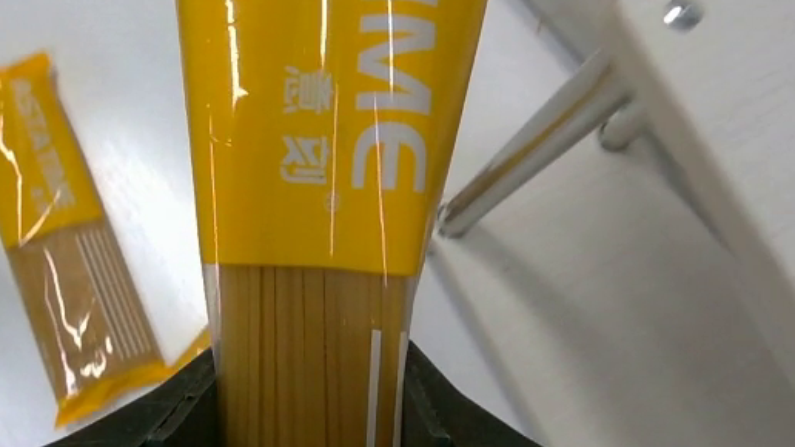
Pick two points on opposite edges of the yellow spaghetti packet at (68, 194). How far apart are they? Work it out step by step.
Actual size ≈ 29.2 cm
Edges: (23, 60), (134, 387)
Size in pixels = sqrt((134 - 23)^2 + (387 - 60)^2) = 345 px
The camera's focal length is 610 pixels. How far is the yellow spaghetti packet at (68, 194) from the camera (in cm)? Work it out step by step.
Distance from the camera = focal length * actual size / size in pixels = 610 * 29.2 / 345 = 51.6 cm
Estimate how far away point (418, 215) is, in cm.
10.4
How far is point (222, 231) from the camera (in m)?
0.107
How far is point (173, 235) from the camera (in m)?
0.522
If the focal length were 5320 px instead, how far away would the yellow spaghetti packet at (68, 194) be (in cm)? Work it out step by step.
Distance from the camera = focal length * actual size / size in pixels = 5320 * 29.2 / 345 = 450.3 cm
